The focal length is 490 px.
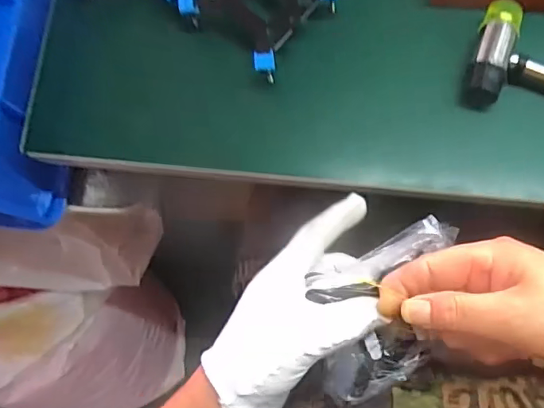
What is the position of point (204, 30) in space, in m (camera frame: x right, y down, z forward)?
(-0.046, -0.133, 0.412)

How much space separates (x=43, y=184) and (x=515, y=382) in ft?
1.312

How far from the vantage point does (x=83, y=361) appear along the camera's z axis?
877 millimetres

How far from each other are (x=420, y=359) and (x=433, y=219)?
0.310ft

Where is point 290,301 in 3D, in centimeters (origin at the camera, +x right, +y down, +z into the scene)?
(1.5, 6.2, 31.0)

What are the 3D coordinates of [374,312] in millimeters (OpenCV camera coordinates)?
(65, 67, 292)

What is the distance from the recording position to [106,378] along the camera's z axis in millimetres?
951

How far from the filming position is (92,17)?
433mm

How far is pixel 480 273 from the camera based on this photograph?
0.862 ft

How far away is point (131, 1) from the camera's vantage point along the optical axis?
42.5 centimetres

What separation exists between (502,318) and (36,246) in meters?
0.680

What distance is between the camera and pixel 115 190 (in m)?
0.500

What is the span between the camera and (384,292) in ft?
0.950

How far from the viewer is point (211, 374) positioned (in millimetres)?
300

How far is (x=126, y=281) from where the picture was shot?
2.506 ft
